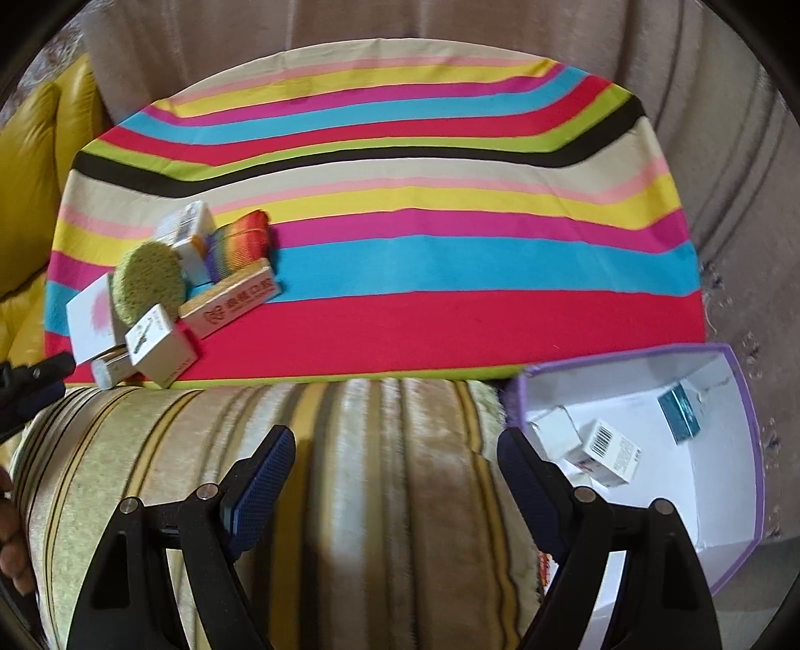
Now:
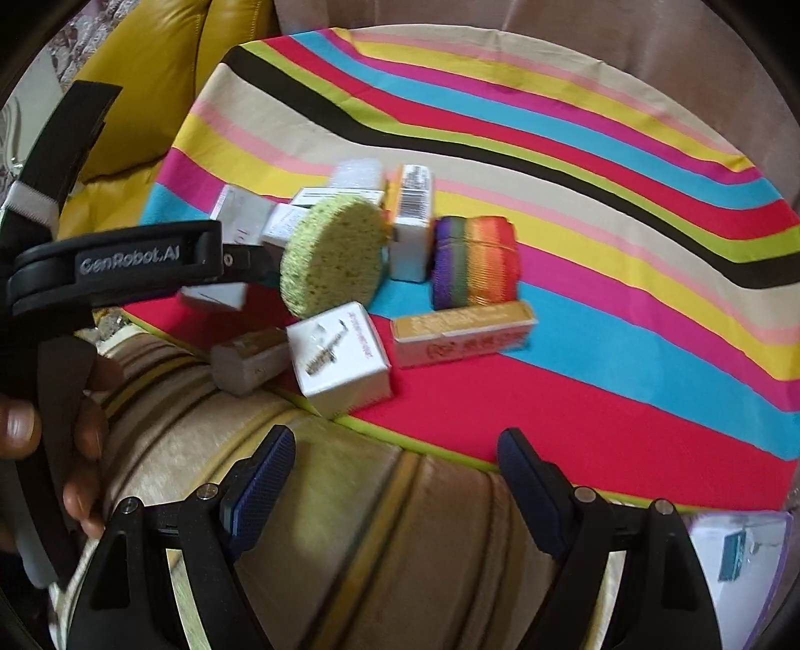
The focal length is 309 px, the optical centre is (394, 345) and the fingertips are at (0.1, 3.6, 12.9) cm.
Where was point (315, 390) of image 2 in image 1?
[137, 361]
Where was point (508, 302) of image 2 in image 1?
[248, 265]
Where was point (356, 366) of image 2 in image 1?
[156, 339]
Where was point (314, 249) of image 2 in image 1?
[123, 281]
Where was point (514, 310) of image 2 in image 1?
[252, 268]
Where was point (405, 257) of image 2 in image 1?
[193, 267]
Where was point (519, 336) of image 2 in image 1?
[268, 284]
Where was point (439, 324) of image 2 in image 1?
[205, 297]
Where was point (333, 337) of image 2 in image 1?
[145, 328]
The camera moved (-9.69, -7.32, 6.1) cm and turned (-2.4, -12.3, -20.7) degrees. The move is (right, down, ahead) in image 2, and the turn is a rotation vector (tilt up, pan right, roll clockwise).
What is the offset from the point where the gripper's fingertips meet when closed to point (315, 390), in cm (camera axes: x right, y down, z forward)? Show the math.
Same point in image 1: (137, 361)
Lens distortion: too large to triangulate
Depth ≈ 13.1 cm
Right of the camera ≈ -3.5 cm
Down from the camera ≈ 1.9 cm
From the fingertips = (right, down, depth) - fingertips = (-3.5, 1.9, 13.1) - (0.1, 3.6, 12.9) = (-3.6, -1.7, 0.2) cm
If I closed now, would that point be between the fingertips? maybe
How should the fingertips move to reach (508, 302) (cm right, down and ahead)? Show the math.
Same point in image 1: (248, 265)
Lens distortion: too large to triangulate
Depth ≈ 16.1 cm
Right of the camera ≈ 6.3 cm
Down from the camera ≈ -2.4 cm
From the fingertips = (right, down, depth) - fingertips = (6.3, -2.4, 16.1) - (0.1, 3.6, 12.9) = (6.2, -6.0, 3.2) cm
If I closed now, would that point be between the fingertips? no
